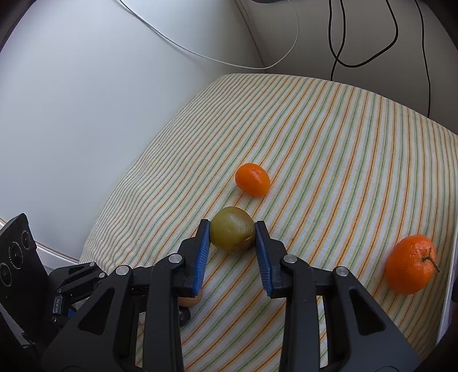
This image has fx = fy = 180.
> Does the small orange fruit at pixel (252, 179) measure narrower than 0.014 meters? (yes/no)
No
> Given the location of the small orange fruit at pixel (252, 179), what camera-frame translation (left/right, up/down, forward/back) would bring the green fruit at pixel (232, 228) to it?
Right by 0.013 meters, up by 0.029 meters and forward by 0.012 meters
